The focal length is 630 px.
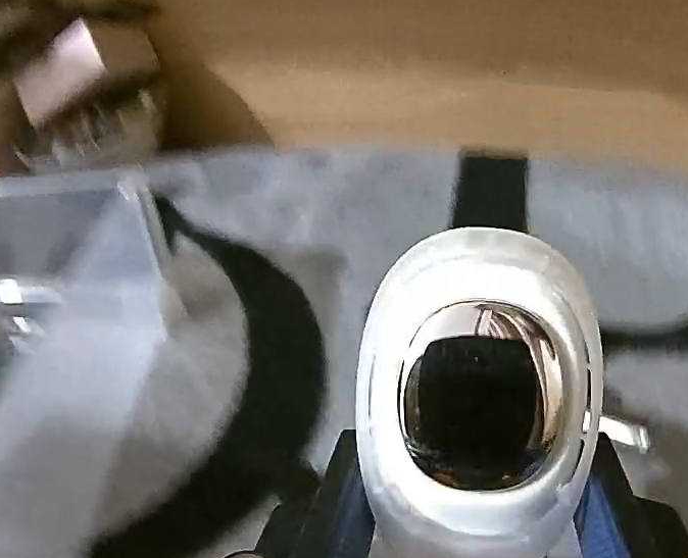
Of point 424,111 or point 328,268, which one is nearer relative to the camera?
point 328,268

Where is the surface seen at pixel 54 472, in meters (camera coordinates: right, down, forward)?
(-0.123, 0.077, 0.234)

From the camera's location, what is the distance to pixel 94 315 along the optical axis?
0.296 m

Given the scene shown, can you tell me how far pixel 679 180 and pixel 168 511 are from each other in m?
0.302

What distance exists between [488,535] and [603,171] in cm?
28.2

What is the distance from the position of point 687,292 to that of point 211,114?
33.1cm

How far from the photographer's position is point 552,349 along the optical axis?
3.68 inches

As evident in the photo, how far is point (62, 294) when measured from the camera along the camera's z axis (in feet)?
0.983

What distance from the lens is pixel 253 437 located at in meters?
0.240

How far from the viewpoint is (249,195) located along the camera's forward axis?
362mm

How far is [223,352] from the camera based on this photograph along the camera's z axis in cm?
27.6

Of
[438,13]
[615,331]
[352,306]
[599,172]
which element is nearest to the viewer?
[615,331]

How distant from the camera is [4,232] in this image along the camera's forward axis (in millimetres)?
277

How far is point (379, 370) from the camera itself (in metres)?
0.105

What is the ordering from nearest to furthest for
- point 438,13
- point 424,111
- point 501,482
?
point 501,482 < point 438,13 < point 424,111

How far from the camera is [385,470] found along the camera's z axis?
10.1cm

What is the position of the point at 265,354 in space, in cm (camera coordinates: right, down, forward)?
(-3.4, 3.2, 27.2)

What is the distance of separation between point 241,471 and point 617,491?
0.165 meters

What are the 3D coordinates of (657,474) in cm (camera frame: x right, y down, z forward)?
(11.1, 7.2, 19.9)

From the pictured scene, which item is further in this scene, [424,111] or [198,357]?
[424,111]

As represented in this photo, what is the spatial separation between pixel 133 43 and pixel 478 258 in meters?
0.364

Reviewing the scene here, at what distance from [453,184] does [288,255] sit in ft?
0.333

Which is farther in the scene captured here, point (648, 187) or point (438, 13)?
point (438, 13)
